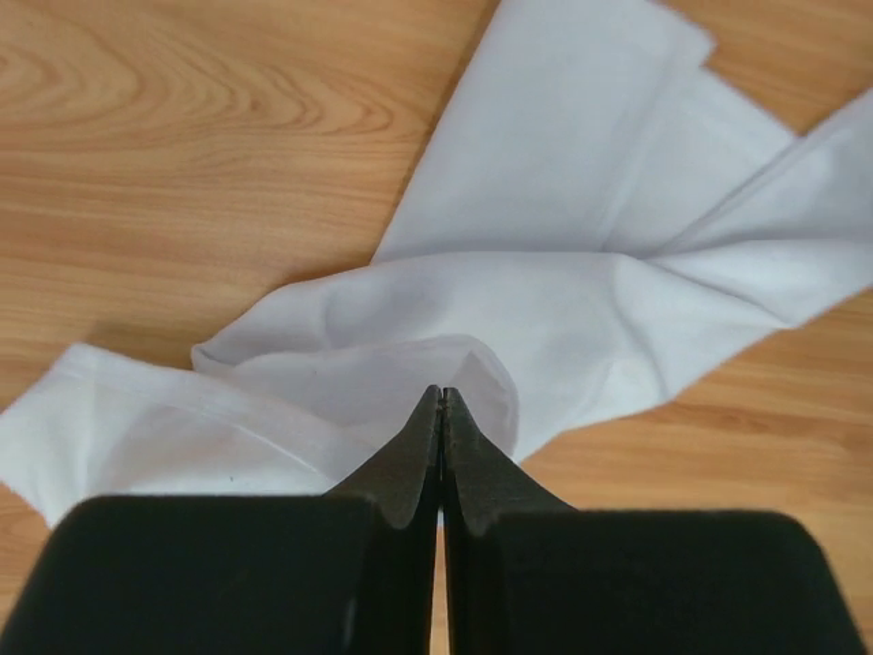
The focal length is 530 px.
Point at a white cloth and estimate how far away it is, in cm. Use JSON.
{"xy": [604, 228], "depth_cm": 25.3}
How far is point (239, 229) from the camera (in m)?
0.23
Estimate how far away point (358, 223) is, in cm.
23.7
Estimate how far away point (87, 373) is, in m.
0.23
